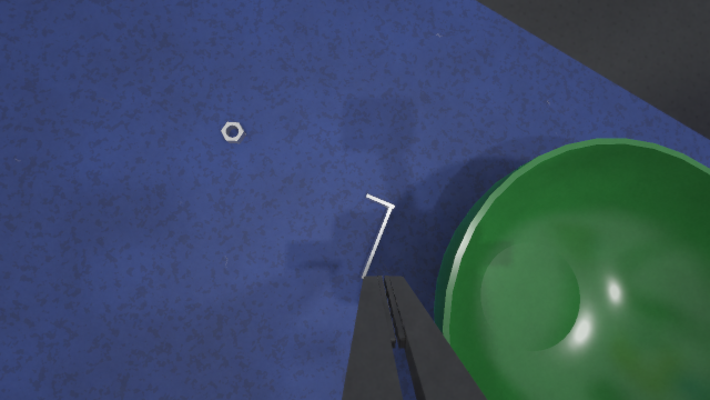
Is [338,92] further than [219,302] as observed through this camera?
Yes

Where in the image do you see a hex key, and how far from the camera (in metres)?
(379, 231), 0.196 metres

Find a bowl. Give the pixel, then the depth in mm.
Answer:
(585, 278), 204 mm

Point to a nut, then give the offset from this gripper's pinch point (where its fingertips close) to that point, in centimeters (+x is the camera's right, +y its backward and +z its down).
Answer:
(230, 128), offset (-10.0, -5.9, -8.8)

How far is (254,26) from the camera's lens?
0.206 meters

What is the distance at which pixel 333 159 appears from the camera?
20.2 centimetres

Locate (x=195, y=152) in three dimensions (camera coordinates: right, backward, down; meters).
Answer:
(-0.110, -0.194, -0.033)

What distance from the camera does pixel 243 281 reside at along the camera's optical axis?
18.8 cm

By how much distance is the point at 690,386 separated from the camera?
0.544 ft

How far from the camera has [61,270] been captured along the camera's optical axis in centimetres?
17.9

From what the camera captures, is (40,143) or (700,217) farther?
(40,143)

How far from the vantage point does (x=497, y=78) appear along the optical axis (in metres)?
0.219

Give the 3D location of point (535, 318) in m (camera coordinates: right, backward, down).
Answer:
(0.128, -0.199, 0.084)

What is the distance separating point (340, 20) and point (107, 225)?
0.711 feet

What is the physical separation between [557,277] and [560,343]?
4.6 cm

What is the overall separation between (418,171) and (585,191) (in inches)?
4.23

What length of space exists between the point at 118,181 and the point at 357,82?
0.178 m

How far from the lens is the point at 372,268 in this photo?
19.7 centimetres

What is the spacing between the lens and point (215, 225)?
0.190 meters
